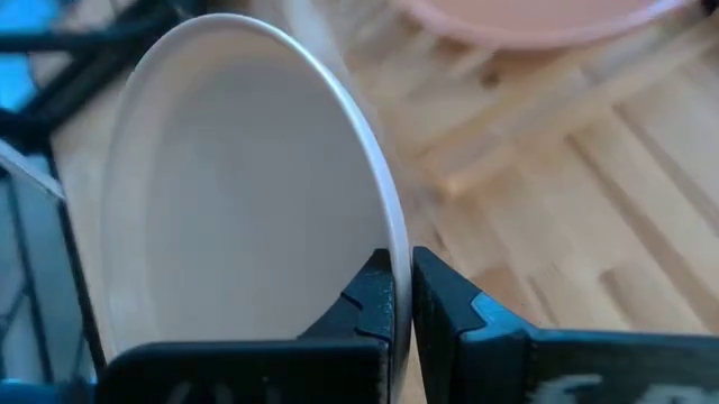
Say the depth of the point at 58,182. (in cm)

approx. 53.7 cm

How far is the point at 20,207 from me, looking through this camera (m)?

approx. 0.531 m

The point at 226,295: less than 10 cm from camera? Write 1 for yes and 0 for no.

0

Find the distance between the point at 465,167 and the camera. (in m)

approx. 0.335 m

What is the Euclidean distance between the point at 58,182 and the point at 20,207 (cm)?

approx. 6.3 cm

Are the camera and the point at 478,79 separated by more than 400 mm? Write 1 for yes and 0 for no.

0

